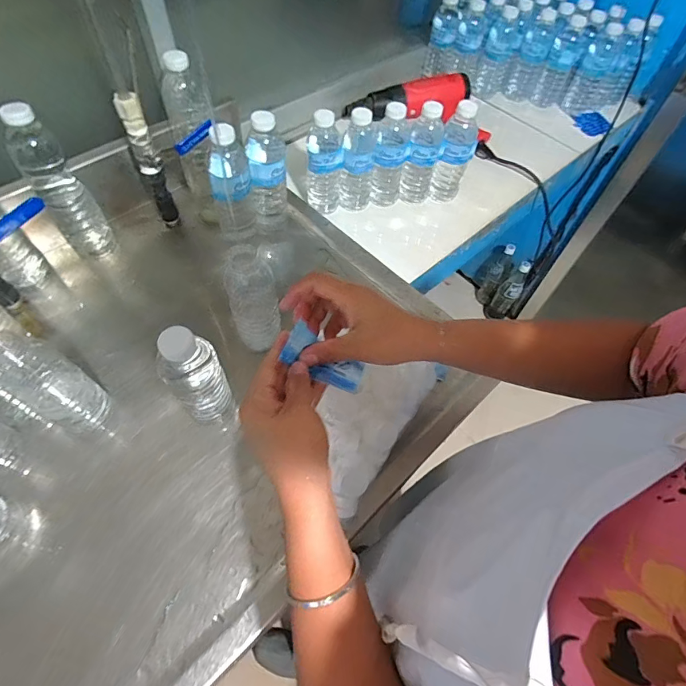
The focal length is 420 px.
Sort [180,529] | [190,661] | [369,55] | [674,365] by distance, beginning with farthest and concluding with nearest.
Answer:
[369,55]
[180,529]
[190,661]
[674,365]

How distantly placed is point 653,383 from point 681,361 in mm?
43

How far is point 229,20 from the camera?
1023 mm

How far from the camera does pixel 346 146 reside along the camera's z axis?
2.187ft

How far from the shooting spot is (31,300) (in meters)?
0.59

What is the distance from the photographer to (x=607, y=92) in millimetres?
945

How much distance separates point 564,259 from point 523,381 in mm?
1347

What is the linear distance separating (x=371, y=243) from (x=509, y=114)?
0.49 m

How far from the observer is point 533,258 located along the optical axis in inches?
56.22

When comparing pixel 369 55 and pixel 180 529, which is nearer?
pixel 180 529

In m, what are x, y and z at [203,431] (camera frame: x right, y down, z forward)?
(-0.172, 0.109, 0.513)

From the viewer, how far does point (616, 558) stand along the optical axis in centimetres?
19.7

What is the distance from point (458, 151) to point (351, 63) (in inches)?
27.74

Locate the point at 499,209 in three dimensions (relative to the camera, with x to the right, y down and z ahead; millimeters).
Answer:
(327, -279, 868)

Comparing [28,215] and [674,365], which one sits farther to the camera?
[28,215]

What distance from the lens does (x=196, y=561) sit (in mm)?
444

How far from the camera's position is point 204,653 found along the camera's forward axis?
39.1 centimetres

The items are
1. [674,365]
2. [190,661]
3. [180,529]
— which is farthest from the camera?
[180,529]

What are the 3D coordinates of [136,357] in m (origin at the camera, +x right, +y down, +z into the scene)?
(-0.292, 0.020, 0.587)

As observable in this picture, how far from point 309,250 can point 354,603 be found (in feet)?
1.64

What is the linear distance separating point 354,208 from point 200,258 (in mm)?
289

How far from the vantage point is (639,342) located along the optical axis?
35.9 cm

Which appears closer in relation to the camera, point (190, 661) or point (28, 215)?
point (190, 661)
